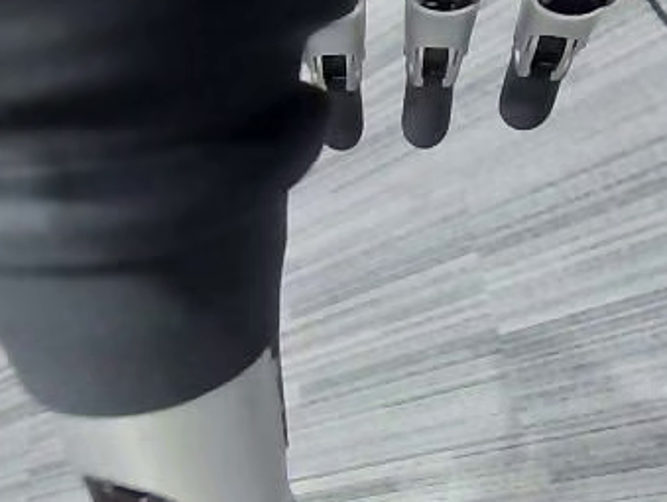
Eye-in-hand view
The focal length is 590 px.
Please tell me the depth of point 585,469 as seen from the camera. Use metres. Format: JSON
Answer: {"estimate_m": 0.528}
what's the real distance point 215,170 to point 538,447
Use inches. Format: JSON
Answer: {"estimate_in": 22.7}
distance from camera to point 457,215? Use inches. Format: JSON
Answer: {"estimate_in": 26.2}
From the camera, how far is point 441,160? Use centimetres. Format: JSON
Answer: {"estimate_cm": 69.7}
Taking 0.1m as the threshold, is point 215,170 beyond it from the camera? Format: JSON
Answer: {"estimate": false}
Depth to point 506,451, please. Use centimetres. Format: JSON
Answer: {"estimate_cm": 57.4}
